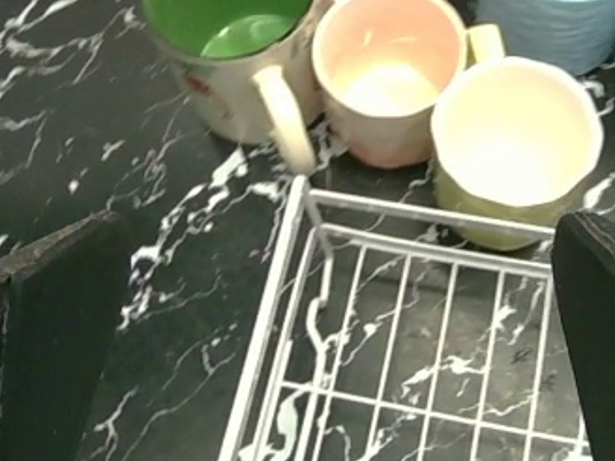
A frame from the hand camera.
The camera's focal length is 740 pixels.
<question>Does the width of the pale yellow cup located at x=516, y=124 exceed 40 millimetres? Write 1 for yes and 0 for no.</question>
<answer>1</answer>
<question>how far and which way, in camera directions (left/right, up/down, forward/back), is the pale yellow cup located at x=516, y=124 from the rack located at x=404, y=445? Give it in mm. Count left and down and forward as positive.</question>
<answer>(-56, -179, -41)</answer>
<question>Compared to the peach mug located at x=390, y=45, is the pale yellow cup down or up on screen?</question>
<answer>down</answer>
<question>When the pale yellow cup is moved to the peach mug, does it go right or left in the photo?</question>
<answer>left</answer>
